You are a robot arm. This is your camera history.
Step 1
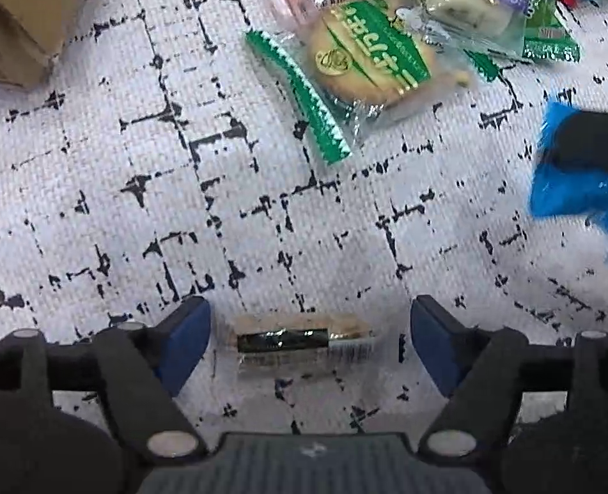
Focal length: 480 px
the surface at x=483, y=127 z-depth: 7.3 inches.
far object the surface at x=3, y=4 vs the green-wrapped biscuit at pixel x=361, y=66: The green-wrapped biscuit at pixel x=361, y=66.
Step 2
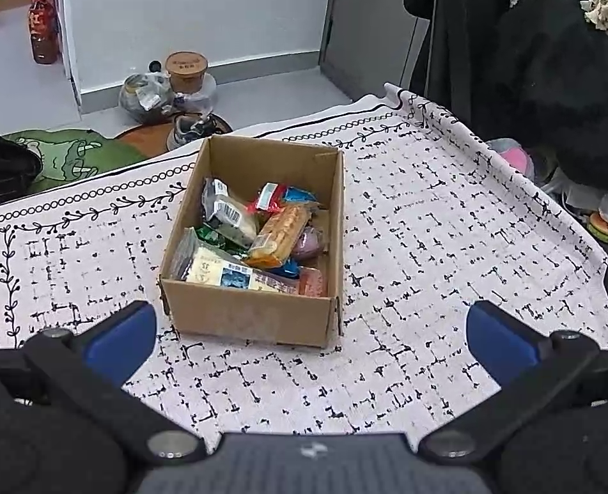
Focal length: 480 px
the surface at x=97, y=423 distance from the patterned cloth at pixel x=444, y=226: 21.8 inches.
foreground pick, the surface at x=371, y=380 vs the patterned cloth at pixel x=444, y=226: The surface at x=371, y=380.
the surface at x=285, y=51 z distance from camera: 65.0 inches.
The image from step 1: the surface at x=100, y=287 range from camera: 5.7 inches.
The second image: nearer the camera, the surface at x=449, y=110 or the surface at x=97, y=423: The surface at x=97, y=423.
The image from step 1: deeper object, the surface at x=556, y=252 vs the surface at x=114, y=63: The surface at x=556, y=252.
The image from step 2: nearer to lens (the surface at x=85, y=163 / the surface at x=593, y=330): The surface at x=593, y=330.
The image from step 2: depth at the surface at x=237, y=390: 16.5 inches.
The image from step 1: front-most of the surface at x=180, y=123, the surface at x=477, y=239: The surface at x=180, y=123.
